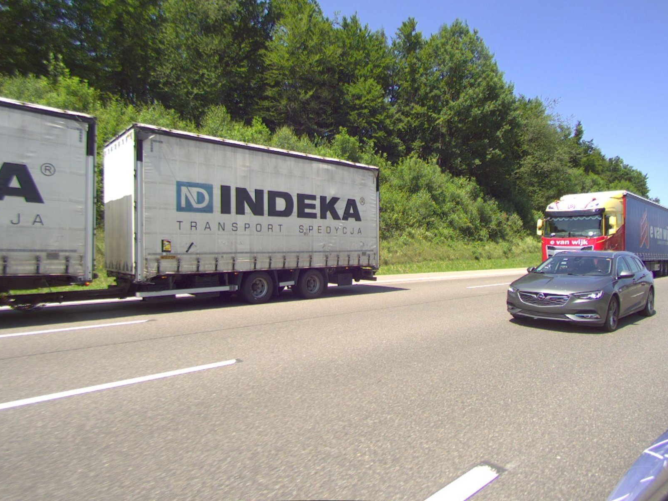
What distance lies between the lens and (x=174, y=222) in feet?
30.5

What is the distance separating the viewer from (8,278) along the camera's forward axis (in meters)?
7.53

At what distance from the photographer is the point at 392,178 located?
3752cm

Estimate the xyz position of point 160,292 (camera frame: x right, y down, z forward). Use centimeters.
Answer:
(-383, 90, 909)

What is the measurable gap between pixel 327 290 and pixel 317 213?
301 cm

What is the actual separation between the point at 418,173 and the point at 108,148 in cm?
3250

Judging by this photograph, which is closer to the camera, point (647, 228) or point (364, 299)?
point (364, 299)

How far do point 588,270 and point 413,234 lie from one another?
23.9 meters

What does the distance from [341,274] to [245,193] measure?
4367 millimetres

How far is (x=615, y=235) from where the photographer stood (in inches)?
684

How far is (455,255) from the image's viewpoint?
33.9 meters

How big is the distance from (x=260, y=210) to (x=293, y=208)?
1.08 m

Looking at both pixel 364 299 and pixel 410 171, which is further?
pixel 410 171

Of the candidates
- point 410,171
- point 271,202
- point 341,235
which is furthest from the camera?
point 410,171

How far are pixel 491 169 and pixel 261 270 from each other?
1844 inches

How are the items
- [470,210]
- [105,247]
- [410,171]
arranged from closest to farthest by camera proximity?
1. [105,247]
2. [410,171]
3. [470,210]

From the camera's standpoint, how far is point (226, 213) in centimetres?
1011

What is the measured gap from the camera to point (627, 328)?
7.83 m

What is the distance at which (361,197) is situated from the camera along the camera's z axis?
13265 millimetres

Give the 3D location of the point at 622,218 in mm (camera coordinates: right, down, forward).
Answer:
(12376, -1338, 18074)

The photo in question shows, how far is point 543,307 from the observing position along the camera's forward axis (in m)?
8.04

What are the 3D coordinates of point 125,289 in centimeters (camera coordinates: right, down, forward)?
(-489, 89, 962)

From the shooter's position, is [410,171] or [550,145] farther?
[550,145]
